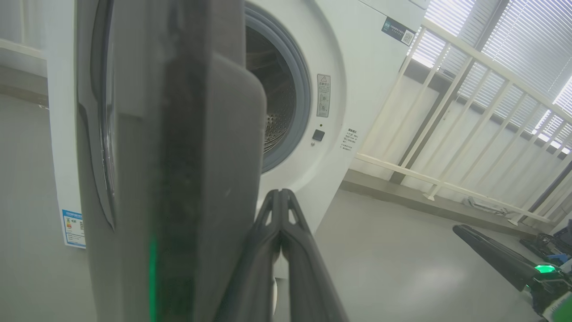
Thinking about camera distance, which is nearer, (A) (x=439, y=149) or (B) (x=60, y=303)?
(B) (x=60, y=303)

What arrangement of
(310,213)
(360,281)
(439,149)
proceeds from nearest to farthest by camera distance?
(310,213), (360,281), (439,149)

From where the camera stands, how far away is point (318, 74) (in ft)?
1.39

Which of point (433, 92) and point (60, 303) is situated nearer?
point (60, 303)

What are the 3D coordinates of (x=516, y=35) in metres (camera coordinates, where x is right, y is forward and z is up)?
(1.525, 1.344, 0.918)

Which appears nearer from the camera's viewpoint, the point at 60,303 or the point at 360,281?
the point at 60,303

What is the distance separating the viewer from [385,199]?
1.56 metres

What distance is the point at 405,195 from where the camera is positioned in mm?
1613

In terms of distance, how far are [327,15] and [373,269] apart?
87.5 centimetres

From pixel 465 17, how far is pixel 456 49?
0.23 metres

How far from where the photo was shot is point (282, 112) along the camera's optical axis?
46.8cm

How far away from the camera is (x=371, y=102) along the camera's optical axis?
0.44 meters

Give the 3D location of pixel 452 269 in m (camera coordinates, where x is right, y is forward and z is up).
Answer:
(0.829, 1.074, -0.483)

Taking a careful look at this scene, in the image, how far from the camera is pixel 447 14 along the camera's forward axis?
126.4 cm

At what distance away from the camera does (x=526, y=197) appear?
1.84 meters

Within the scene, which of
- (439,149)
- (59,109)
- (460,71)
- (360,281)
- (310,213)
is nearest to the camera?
(59,109)

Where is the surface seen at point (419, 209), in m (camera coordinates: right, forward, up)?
(0.994, 1.627, -0.271)

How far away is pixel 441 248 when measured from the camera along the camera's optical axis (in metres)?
1.24

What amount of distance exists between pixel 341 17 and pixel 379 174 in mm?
1585

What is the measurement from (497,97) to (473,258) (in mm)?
1058

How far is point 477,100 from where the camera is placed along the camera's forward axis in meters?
1.42

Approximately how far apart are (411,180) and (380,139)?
21.29 inches

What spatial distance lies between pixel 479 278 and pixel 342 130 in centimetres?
125.0
